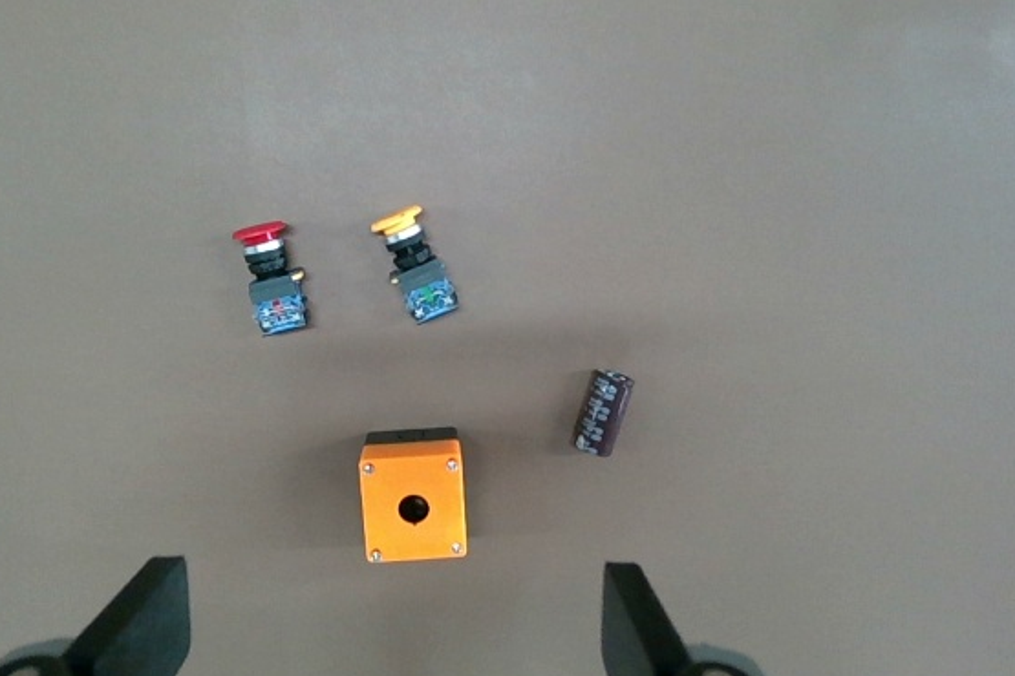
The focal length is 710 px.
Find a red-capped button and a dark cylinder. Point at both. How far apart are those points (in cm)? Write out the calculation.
Red-capped button: at (273, 274), depth ≈ 50.8 cm
Dark cylinder: at (600, 411), depth ≈ 53.5 cm
Gap across the image ≈ 26.1 cm
Depth gap = 53.5 − 50.8 = 2.7 cm
Distance = √(gap across the image² + depth gap²) = √(26.1² + 2.7²) = 26.2 cm
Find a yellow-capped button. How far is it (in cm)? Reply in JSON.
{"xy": [414, 269], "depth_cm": 50.6}
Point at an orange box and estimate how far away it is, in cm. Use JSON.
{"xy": [410, 499], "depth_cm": 51.7}
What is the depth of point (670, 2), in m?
0.507
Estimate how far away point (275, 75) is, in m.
0.506
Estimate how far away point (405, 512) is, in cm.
50.9
